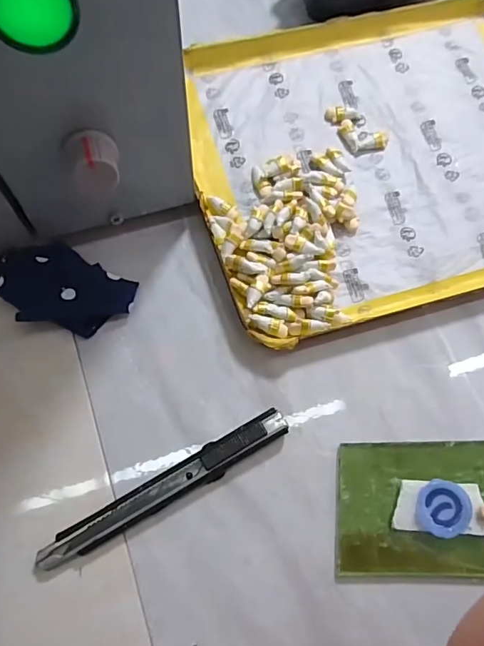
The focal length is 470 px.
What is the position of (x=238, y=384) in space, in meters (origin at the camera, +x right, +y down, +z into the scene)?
(-0.002, 0.034, 0.254)

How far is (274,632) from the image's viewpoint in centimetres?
20.7

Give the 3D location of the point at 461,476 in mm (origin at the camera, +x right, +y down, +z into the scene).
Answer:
(114, 80, 234)

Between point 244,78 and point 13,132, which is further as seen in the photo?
point 244,78

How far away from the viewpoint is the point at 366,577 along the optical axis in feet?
0.712

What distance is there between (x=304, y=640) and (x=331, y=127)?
0.293 m

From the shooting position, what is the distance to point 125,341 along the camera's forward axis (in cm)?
26.1

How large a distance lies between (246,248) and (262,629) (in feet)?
0.647

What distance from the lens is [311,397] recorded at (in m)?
0.252

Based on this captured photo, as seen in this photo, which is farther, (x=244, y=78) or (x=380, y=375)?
(x=244, y=78)

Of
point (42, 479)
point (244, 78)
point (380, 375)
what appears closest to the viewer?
point (42, 479)

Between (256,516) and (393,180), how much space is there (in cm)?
21.7

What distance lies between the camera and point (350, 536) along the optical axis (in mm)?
222

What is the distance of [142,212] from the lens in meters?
0.271

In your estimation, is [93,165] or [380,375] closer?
[93,165]

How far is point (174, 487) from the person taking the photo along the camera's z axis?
0.226 metres

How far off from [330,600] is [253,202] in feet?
0.729

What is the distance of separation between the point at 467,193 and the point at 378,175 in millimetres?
56

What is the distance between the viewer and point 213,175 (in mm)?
295

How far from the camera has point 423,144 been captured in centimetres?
31.3

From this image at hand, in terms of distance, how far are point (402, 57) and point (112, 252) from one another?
23.3 centimetres

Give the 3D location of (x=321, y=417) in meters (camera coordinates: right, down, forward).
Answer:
(0.043, 0.052, 0.247)

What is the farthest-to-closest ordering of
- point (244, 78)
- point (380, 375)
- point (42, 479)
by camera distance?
1. point (244, 78)
2. point (380, 375)
3. point (42, 479)
